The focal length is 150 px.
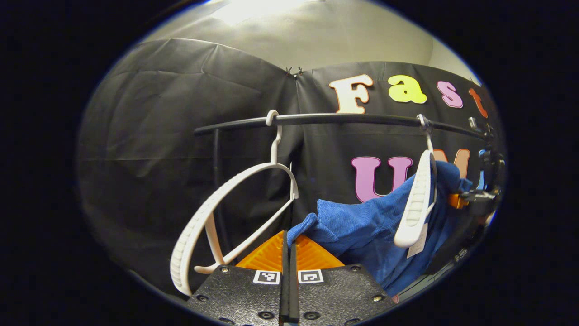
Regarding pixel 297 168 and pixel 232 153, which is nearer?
pixel 232 153

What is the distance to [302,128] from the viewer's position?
87.1cm

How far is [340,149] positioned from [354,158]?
100 mm

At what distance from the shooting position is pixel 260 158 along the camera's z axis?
2.080 ft

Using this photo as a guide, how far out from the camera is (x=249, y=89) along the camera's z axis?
2.014 feet

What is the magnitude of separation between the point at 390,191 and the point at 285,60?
4.412ft

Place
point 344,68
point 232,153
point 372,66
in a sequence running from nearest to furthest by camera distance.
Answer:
point 232,153 → point 372,66 → point 344,68

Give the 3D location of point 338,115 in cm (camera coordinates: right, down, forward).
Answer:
(7.5, -8.7, 20.2)

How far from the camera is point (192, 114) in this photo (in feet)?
1.30

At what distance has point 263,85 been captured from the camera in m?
0.69

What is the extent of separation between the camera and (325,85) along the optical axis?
0.82 metres

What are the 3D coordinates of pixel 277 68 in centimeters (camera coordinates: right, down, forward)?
(-8.5, -77.0, 80.1)

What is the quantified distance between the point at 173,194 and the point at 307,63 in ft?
4.31

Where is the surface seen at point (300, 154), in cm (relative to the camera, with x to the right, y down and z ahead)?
(6.4, -7.7, 87.0)

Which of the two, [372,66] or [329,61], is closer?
[372,66]

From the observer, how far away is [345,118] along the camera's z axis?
20.0 centimetres

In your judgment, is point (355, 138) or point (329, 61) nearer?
point (355, 138)

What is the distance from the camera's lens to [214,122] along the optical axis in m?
0.47

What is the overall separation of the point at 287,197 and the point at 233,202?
0.33 m

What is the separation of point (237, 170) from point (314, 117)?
0.42 m

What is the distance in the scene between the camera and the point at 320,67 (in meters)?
0.85

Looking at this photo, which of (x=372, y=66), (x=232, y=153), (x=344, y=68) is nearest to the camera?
(x=232, y=153)

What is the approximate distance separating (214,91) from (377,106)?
0.81 metres
